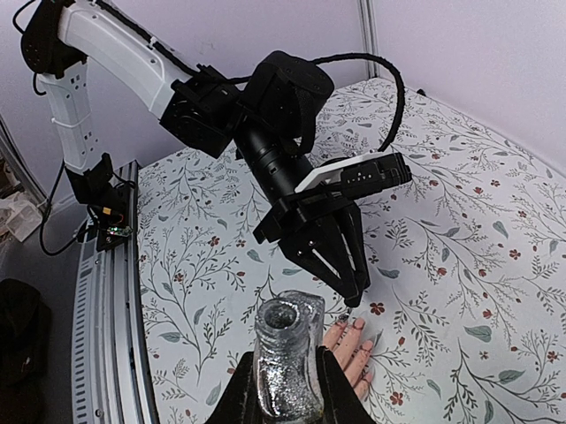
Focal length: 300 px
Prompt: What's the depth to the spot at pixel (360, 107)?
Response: Looks like 659 millimetres.

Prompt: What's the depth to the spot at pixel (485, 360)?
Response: Looks like 232 millimetres.

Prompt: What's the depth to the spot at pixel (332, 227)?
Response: Looks like 258 millimetres.

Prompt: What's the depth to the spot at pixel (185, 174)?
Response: Looks like 608 millimetres.

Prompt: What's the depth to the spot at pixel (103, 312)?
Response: Looks like 382 millimetres.

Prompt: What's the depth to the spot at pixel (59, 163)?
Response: Looks like 633 millimetres.

